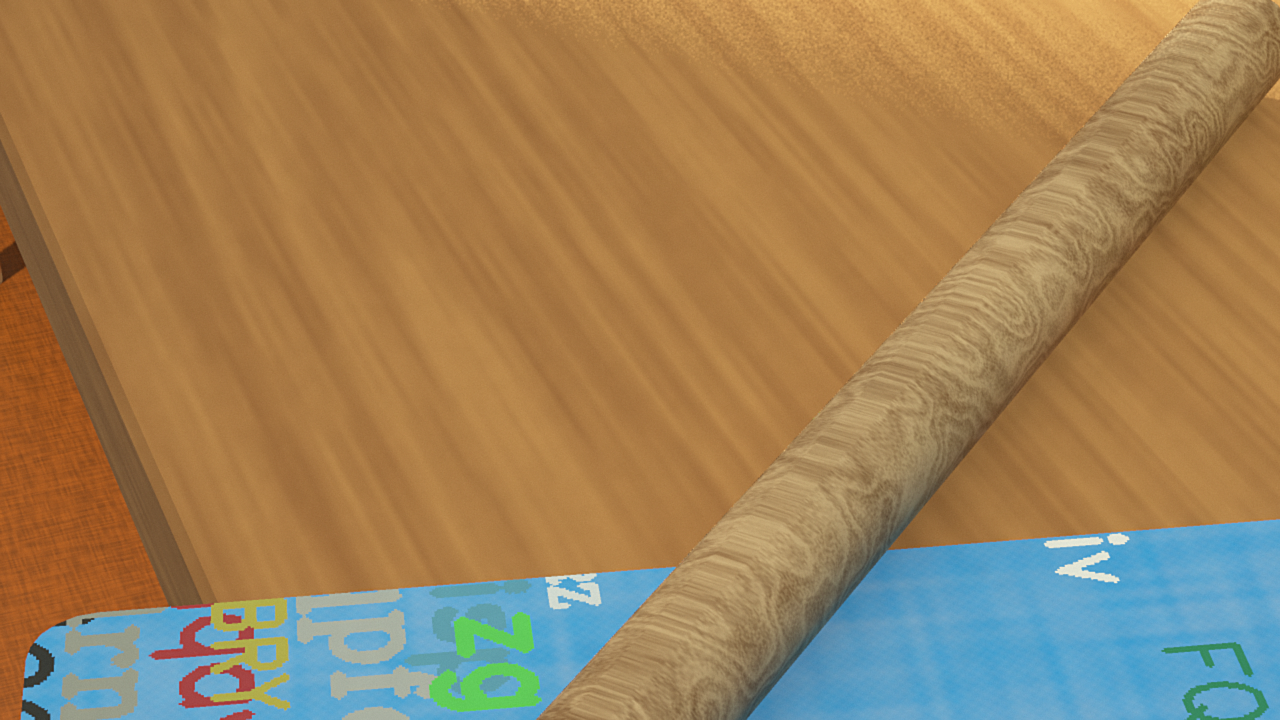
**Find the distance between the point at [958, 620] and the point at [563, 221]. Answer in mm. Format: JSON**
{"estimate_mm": 155}

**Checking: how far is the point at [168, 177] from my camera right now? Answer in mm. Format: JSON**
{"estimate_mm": 655}

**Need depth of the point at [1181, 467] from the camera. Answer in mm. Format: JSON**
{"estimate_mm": 559}

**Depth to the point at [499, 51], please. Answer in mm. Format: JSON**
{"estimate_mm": 704}

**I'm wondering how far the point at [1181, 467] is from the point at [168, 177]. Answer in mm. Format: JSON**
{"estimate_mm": 231}

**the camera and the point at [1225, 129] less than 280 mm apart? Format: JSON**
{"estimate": false}

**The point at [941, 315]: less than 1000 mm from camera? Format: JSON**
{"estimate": true}

